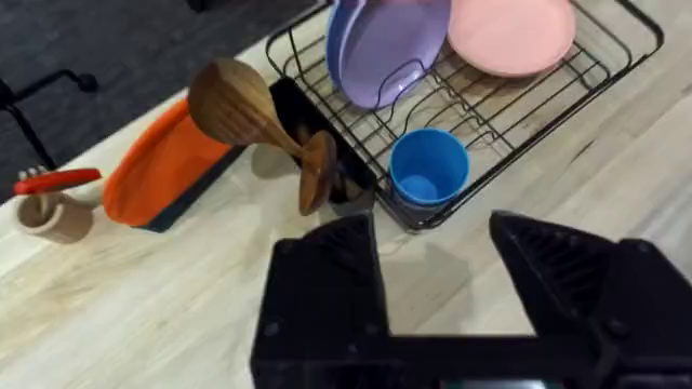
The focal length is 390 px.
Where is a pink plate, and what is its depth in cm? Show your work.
Pixel: (514, 31)
Edges: (448, 38), (573, 38)
Size in the image = 573 - 448 = 125 px
True size ≈ 16.8 cm
Depth = focal length × true size / size in the image = 390 × 16.8 / 125 = 52.4 cm
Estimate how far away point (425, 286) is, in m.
0.480
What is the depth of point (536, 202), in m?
0.511
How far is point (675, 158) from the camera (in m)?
0.528
